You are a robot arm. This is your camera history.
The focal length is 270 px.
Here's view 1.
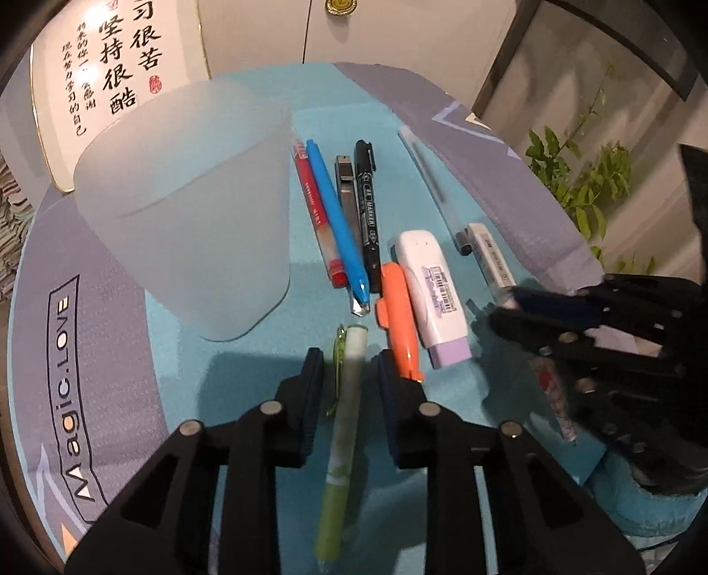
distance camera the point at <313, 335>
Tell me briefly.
Around 13.2 cm.
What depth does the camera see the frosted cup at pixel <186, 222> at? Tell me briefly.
It's about 5.3 cm away.
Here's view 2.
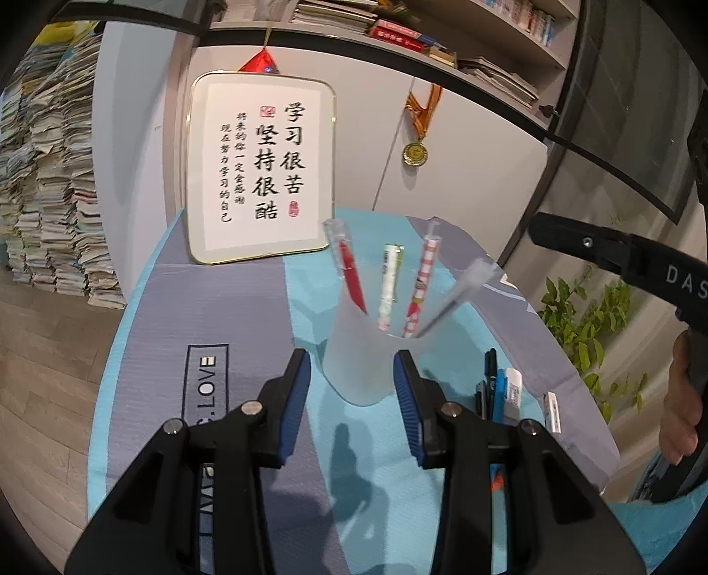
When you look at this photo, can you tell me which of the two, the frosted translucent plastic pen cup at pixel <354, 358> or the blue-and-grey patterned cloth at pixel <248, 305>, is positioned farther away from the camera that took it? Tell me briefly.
The blue-and-grey patterned cloth is the farther one.
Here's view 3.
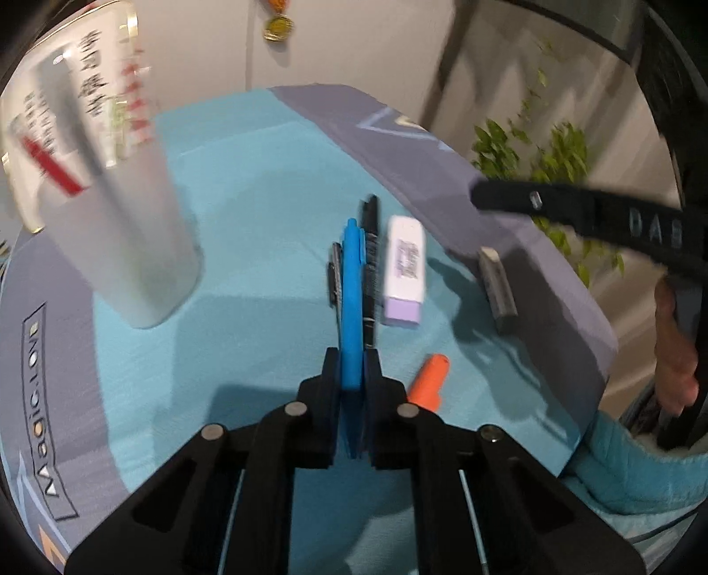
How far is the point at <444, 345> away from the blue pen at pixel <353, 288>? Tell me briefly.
roughly 6.4 cm
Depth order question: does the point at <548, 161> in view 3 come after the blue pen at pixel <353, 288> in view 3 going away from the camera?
yes
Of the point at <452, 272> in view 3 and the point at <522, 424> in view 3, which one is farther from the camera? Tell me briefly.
Farther: the point at <452, 272> in view 3
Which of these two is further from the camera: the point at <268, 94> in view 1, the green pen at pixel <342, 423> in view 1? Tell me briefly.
The point at <268, 94> in view 1 is more distant.
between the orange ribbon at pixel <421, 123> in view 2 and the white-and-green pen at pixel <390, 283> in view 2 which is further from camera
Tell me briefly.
Farther: the orange ribbon
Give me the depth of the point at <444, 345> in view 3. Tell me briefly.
The depth is 15.1 cm.
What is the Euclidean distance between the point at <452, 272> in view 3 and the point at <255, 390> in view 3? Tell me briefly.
The distance is about 14.7 cm.
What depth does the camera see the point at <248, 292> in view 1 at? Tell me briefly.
Around 10.0 cm.
